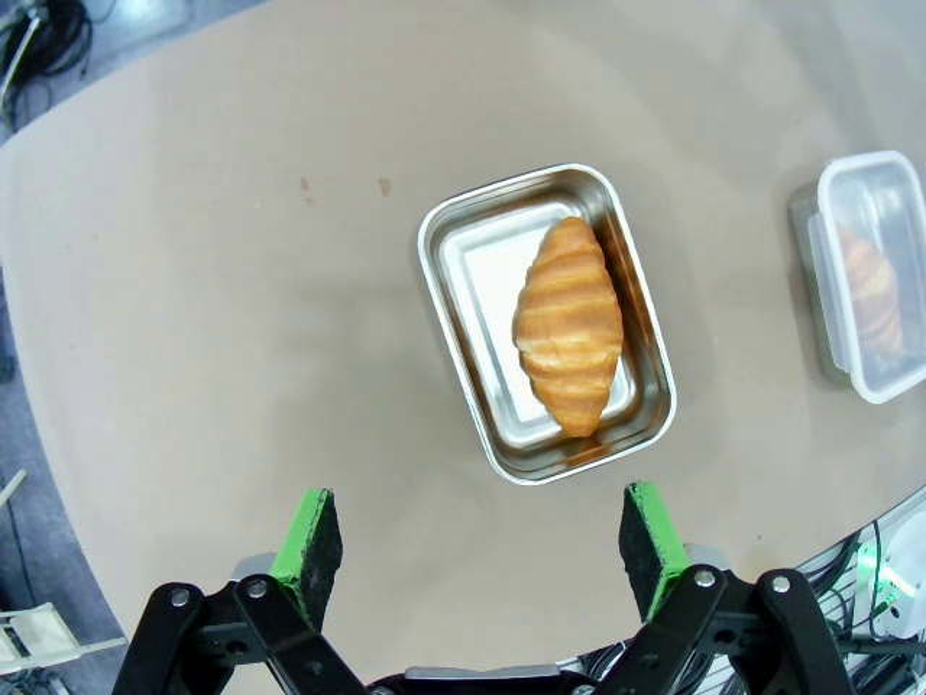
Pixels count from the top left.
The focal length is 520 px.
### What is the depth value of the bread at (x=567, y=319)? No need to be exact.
32 cm

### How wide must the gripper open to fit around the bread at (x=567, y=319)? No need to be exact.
7 cm

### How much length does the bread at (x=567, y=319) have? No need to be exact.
12 cm

